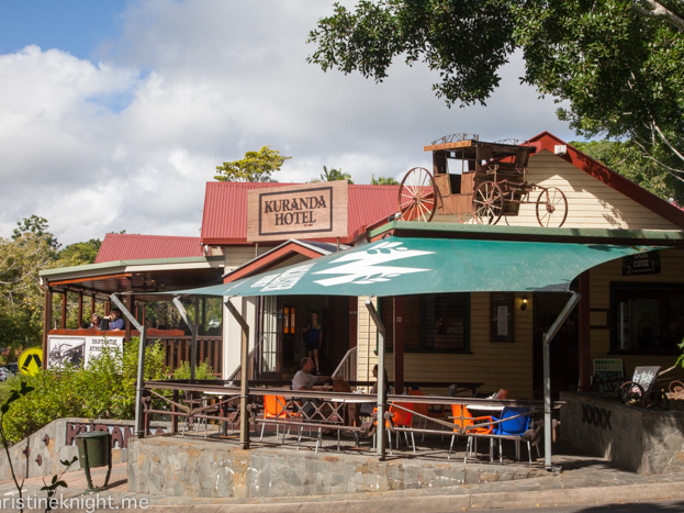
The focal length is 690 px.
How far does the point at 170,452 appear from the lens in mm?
9143

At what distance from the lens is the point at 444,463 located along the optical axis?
25.9 ft

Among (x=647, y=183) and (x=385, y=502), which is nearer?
(x=385, y=502)

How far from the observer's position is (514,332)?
43.5 feet

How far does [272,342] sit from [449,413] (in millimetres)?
4288

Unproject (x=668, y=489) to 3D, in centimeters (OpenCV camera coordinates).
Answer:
(333, 238, 710)

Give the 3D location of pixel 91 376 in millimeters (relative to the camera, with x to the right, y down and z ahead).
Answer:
(-4798, 2295, 13285)

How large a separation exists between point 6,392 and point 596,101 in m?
13.9

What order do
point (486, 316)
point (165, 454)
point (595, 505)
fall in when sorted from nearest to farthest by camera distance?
point (595, 505) < point (165, 454) < point (486, 316)

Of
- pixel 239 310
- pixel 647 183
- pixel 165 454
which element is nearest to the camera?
pixel 165 454

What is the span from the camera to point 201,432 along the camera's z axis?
1060 cm

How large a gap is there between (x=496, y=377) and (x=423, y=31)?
267 inches

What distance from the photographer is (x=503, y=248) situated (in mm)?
9216

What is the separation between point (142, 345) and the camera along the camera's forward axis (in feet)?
32.6

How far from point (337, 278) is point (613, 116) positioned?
19.3 ft

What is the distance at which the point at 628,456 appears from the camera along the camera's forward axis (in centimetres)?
798

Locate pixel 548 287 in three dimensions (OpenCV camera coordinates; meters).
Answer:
(2.24, 0.33, 7.52)

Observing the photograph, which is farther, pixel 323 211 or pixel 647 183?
pixel 647 183

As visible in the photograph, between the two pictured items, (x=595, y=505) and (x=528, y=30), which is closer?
(x=595, y=505)

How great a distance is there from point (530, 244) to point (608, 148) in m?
20.7

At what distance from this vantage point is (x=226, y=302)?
8.90m

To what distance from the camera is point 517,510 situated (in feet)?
22.9

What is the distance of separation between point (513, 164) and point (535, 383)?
4.26 meters
